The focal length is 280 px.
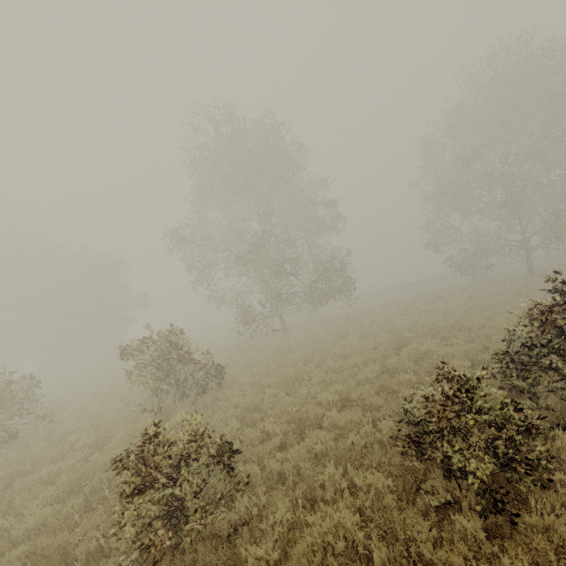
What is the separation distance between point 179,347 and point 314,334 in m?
11.2

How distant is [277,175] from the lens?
19844 mm

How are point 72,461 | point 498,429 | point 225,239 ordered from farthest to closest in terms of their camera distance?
1. point 225,239
2. point 72,461
3. point 498,429

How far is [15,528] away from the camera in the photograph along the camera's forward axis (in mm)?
5738

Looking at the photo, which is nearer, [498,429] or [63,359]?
[498,429]

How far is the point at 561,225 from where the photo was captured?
21156 millimetres

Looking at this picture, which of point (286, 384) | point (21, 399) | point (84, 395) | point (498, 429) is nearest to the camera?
point (498, 429)

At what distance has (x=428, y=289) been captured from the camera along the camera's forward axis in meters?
31.0

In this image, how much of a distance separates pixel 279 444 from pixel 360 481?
9.22 feet

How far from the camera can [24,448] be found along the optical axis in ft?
32.8

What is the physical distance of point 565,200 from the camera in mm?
22703

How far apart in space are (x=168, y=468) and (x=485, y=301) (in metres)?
20.3

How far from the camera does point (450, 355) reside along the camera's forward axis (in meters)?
9.70

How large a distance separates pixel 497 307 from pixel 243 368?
14.0m

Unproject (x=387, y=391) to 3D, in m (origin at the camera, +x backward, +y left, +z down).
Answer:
(-8.77, -3.25, 3.36)

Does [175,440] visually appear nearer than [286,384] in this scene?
Yes

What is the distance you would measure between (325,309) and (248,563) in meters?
32.5

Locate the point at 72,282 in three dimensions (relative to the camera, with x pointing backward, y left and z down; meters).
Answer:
(-27.84, 20.75, -0.04)

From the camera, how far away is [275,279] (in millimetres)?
18266

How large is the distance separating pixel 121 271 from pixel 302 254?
910 inches

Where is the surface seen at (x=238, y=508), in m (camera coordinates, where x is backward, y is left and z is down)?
(-4.82, 0.76, 3.83)

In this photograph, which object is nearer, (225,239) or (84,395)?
(84,395)

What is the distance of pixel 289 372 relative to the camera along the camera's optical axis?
41.3ft
